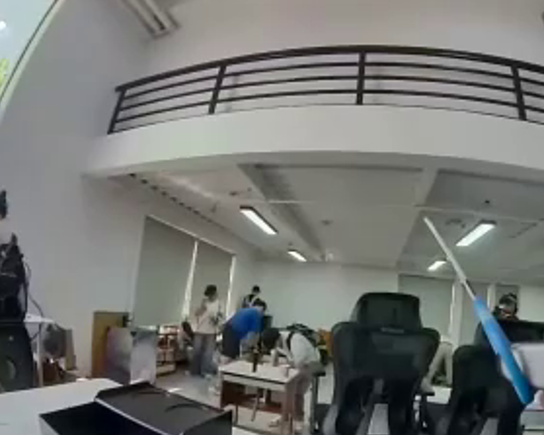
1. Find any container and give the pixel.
(133, 430)
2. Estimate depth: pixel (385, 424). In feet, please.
3.4 ft.
